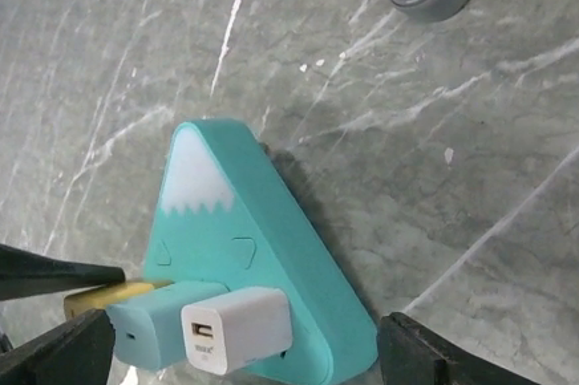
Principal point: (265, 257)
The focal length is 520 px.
I'm trying to figure out where the teal power strip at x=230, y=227 is compared to the tips of the gripper fingers. Can you give me x, y, z in meters? The axes follow the camera: x right, y down, z forward.
=> (-0.012, -0.030, 0.075)
